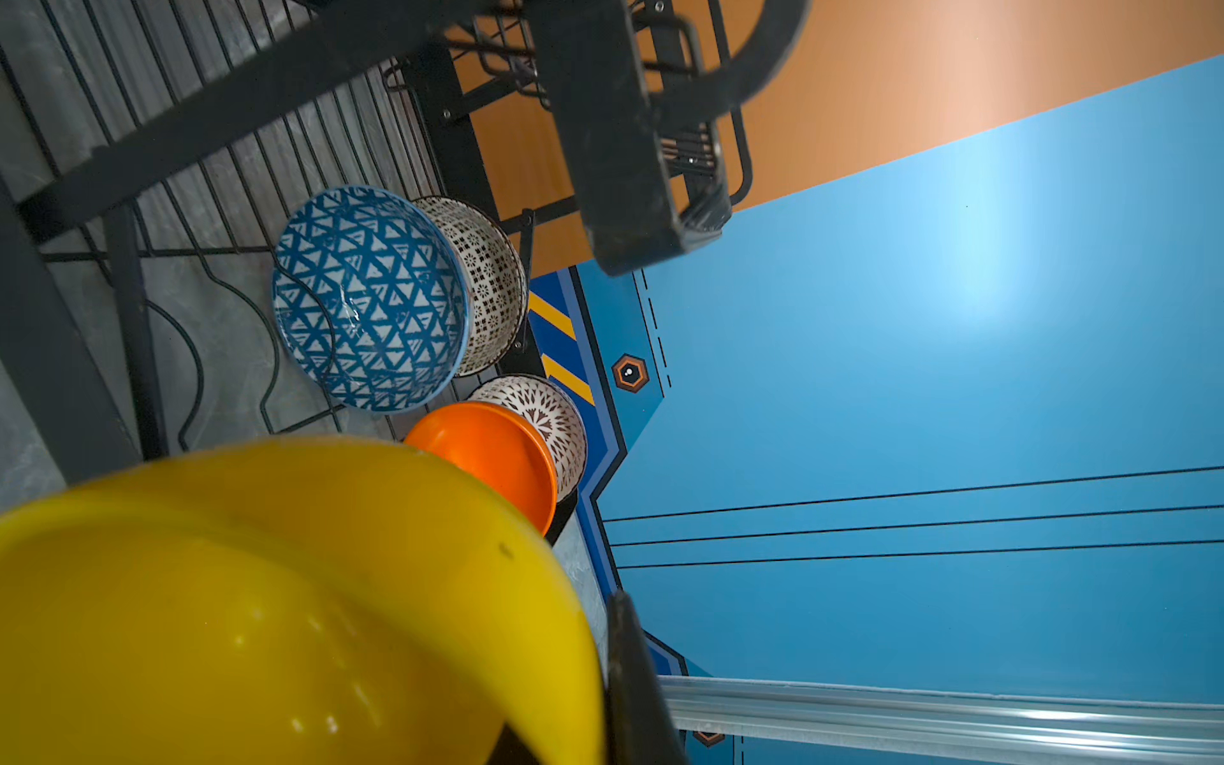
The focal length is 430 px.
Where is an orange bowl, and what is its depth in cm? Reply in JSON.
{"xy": [478, 437], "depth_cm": 31.6}
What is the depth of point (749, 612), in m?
0.576
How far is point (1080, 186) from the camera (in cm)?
36.0
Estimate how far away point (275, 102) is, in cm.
9.7
